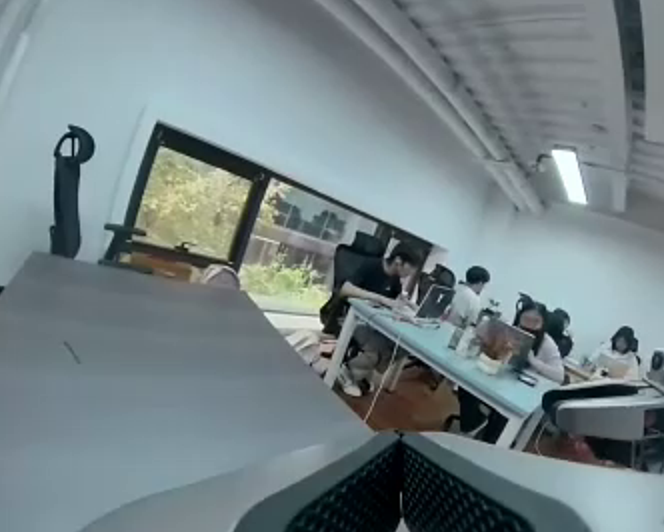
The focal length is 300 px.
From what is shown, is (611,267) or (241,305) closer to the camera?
(241,305)

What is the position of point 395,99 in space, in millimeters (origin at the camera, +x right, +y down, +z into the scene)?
(555, -1645, 2713)

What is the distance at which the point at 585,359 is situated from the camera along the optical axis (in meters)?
2.028

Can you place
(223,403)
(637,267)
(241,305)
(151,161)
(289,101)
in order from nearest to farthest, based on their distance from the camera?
(223,403)
(241,305)
(151,161)
(289,101)
(637,267)

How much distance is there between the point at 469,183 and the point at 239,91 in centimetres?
313.8

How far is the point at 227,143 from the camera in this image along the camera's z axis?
2078mm

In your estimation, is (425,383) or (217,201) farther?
(425,383)

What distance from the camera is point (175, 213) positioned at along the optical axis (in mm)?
2213

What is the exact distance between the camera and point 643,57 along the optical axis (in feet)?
3.694

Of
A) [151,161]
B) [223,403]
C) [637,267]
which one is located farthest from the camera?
[637,267]

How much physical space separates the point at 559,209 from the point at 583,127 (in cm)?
162.2

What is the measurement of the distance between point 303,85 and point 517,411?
2.521 meters

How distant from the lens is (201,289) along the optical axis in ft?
3.779

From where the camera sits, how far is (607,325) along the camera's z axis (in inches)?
107.46

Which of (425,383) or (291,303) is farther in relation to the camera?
(291,303)

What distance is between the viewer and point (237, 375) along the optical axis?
70.7 cm

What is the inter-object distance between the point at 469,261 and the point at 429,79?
3.138 metres

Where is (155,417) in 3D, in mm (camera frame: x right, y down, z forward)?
(-323, 258, 486)

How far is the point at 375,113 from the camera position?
2648 millimetres

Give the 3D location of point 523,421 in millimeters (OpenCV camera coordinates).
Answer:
(746, 638, 969)

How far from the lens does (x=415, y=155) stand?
3.108 m

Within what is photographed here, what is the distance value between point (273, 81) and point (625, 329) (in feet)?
13.319

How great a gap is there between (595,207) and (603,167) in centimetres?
102.0
